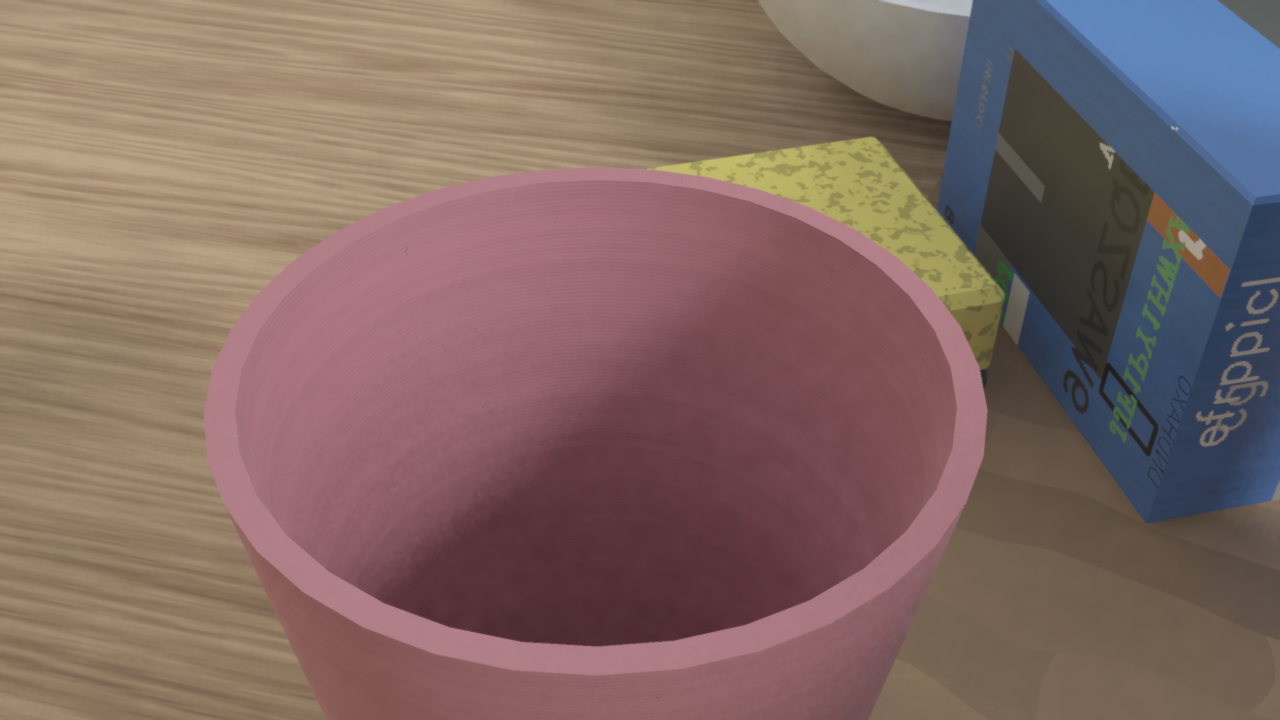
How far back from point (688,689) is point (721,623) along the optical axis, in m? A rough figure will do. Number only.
0.08
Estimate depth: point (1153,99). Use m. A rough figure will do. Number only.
0.22
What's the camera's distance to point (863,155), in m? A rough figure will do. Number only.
0.29
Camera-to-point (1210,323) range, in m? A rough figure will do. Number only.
0.22
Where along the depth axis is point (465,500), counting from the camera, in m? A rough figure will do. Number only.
0.19
